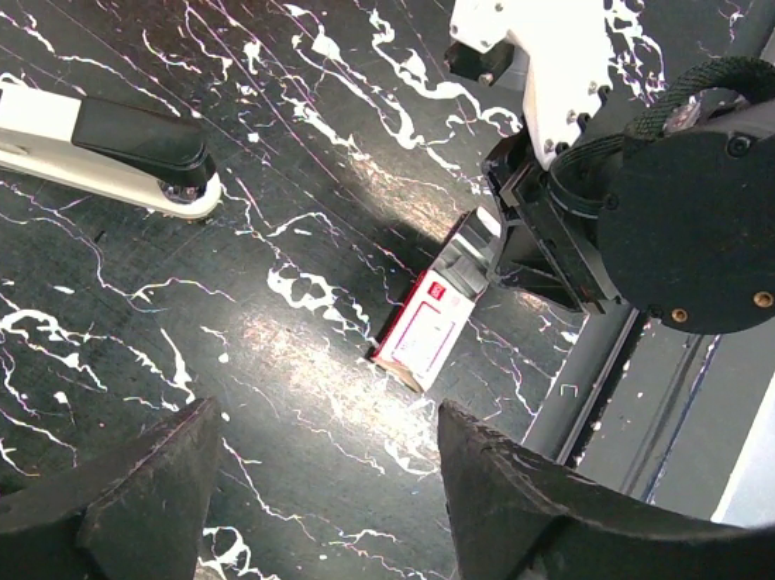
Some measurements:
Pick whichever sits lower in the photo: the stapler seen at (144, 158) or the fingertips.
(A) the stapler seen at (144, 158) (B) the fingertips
(B)
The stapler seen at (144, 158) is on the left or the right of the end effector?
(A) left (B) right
(A)
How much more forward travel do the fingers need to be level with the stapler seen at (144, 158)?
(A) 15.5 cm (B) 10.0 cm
(A)
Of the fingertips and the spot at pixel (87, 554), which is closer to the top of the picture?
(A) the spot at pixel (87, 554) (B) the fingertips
(B)
